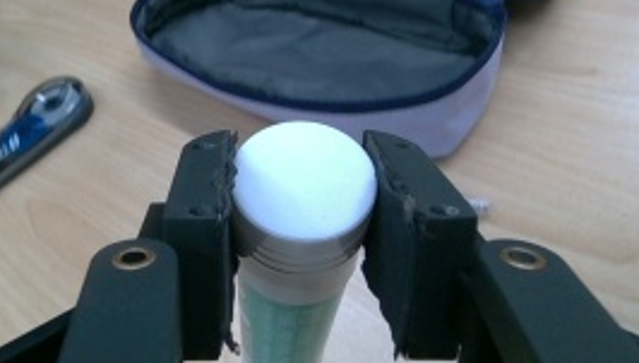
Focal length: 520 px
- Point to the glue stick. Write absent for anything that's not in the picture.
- (x=301, y=210)
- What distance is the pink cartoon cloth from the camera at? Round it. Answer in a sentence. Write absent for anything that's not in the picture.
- absent
